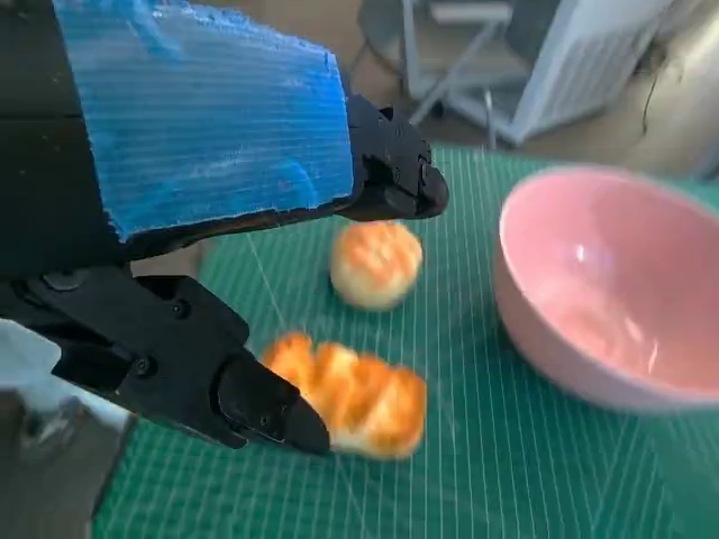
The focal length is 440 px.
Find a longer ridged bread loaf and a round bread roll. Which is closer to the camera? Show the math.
Longer ridged bread loaf: pixel (351, 393), depth: about 26.7 cm
Round bread roll: pixel (374, 262), depth: about 33.2 cm
Depths: 26.7 < 33.2
Closer: longer ridged bread loaf
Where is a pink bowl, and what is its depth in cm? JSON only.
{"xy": [612, 293], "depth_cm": 37.5}
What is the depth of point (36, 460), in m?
0.27
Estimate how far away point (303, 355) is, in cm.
28.1
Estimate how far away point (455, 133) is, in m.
1.55
